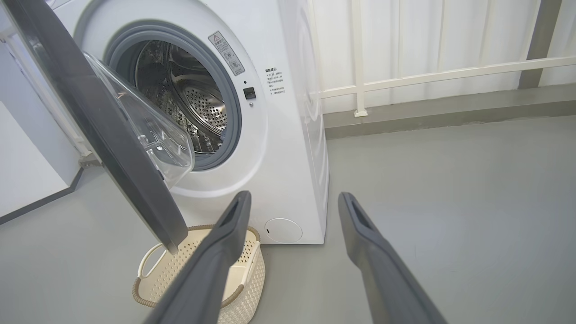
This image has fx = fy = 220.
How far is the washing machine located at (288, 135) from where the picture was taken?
45.2 cm
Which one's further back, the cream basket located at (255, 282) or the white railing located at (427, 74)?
the white railing
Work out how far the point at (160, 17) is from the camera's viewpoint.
39.2 cm
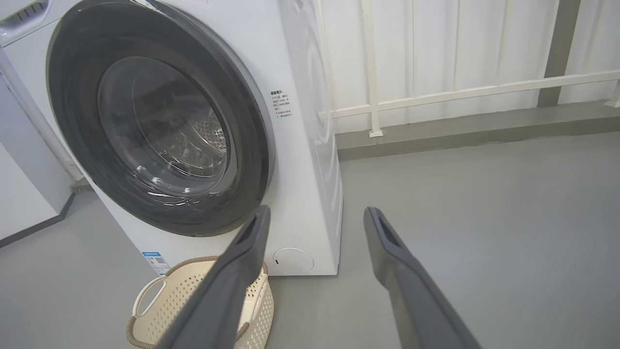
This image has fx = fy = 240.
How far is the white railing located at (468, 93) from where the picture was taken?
107.8 cm
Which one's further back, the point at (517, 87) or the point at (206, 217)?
the point at (517, 87)
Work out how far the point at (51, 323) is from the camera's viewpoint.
68.7 cm
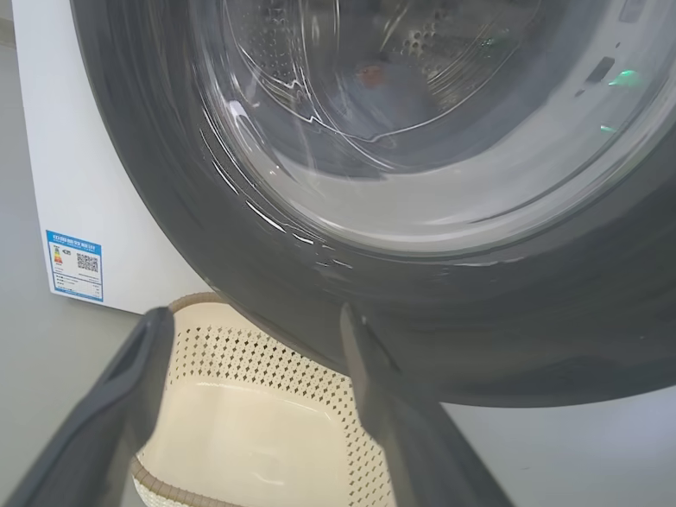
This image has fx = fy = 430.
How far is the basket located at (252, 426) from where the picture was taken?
51.6 cm
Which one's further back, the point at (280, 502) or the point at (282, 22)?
the point at (280, 502)
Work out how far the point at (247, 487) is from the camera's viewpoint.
46.0 cm
